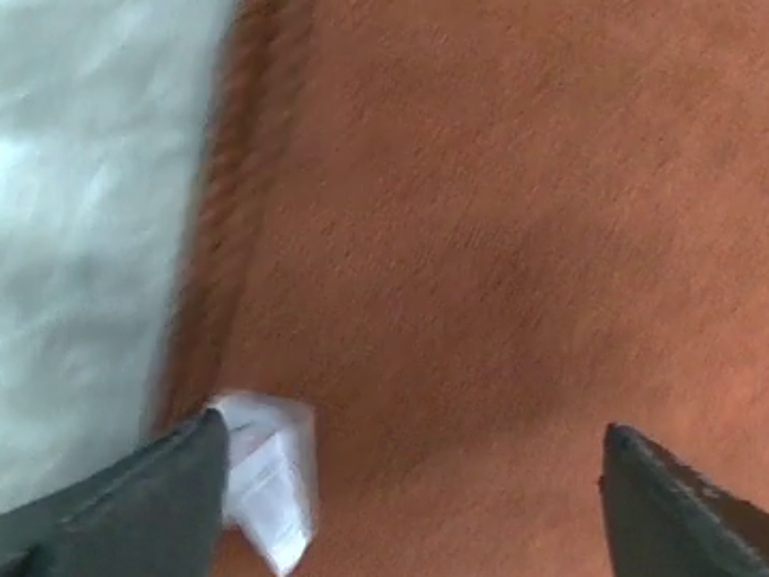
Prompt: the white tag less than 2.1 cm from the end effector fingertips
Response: No.

